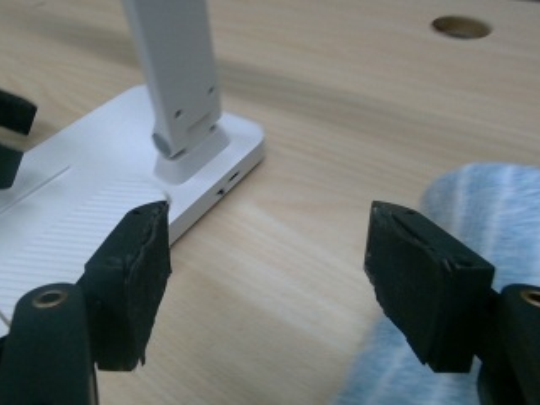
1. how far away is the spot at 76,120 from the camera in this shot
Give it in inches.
10.1 in
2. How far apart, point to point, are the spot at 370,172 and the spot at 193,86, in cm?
11.4 cm
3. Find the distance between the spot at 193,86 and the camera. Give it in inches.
6.6 in
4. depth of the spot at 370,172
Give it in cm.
22.2 cm
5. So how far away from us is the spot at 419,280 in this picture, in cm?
7.8 cm
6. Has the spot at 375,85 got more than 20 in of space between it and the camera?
no
